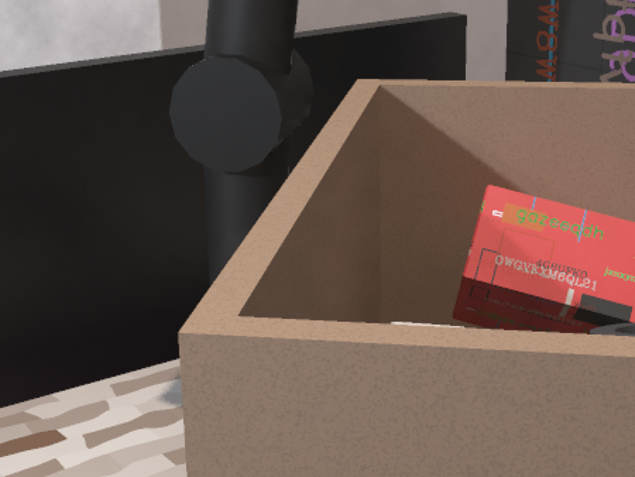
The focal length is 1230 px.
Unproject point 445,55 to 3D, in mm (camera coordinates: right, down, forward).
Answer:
(100, -143, 965)

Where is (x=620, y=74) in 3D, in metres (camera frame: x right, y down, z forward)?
(0.203, -0.110, 0.829)

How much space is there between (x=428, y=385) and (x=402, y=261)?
0.30m

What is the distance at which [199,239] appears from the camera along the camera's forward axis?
88.2 centimetres

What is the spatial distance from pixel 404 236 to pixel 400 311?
3.8cm

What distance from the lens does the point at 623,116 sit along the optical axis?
0.55 meters

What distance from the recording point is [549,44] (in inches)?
34.61

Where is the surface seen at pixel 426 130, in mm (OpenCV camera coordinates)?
(50, -49, 565)

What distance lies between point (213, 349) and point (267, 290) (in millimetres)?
46

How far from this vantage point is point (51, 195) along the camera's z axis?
0.81 meters

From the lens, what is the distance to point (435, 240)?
1.907ft

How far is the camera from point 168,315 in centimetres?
88.4

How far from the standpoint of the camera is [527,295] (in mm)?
491

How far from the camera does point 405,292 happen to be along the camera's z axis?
593 mm

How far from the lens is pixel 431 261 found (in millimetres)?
585
